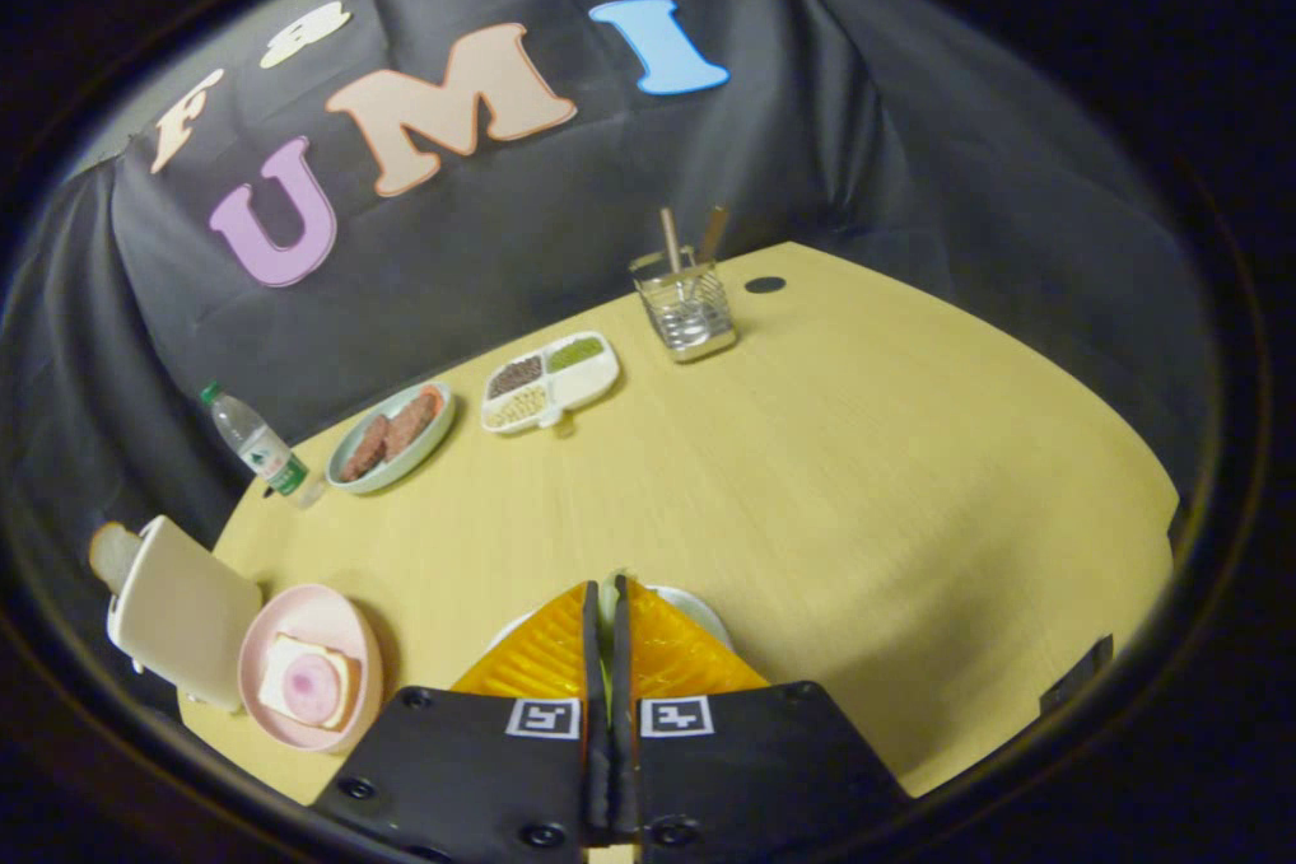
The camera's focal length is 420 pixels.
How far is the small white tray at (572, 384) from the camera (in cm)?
48.3
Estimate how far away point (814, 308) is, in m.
0.421
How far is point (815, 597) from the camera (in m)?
0.180
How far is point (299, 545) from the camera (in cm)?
39.8
